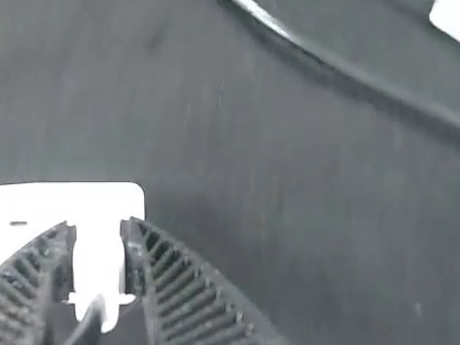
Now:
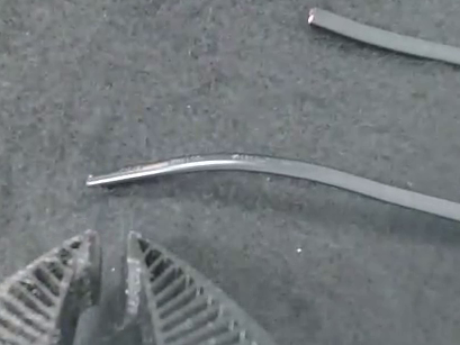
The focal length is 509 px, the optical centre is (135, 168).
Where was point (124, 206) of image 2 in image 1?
out of view
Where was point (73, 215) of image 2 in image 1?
out of view
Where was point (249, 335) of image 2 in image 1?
moved
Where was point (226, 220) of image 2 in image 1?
out of view
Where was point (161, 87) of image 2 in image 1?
out of view
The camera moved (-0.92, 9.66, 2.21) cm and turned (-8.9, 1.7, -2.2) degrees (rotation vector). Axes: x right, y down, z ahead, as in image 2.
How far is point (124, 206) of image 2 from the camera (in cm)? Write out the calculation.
Match in image 1: out of view, so can't triangulate
Estimated depth ≈ 14.5 cm
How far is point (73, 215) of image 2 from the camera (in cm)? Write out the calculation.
Match in image 1: out of view, so can't triangulate
Estimated depth ≈ 14.4 cm
